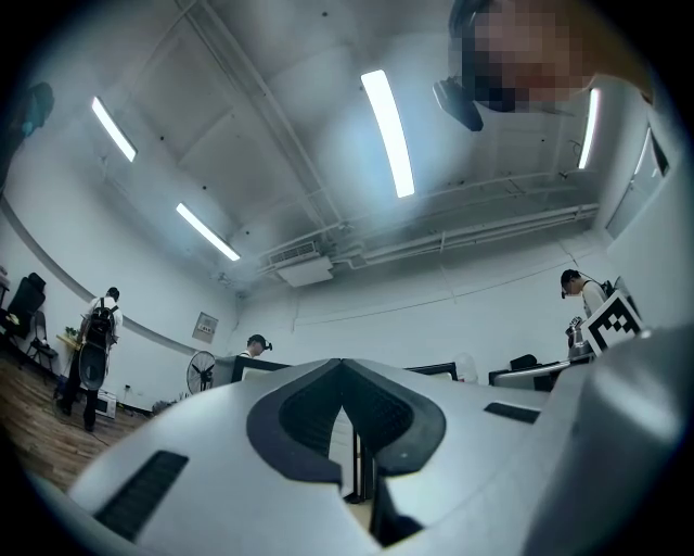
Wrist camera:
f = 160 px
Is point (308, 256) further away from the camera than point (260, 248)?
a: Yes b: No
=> b
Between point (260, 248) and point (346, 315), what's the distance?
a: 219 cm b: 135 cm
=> a
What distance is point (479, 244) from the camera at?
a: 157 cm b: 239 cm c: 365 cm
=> b
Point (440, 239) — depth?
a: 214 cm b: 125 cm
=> a
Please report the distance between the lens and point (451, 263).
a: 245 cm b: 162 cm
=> a
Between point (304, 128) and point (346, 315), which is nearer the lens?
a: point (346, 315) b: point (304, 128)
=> b
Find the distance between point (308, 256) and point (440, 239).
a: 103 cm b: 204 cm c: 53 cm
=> b
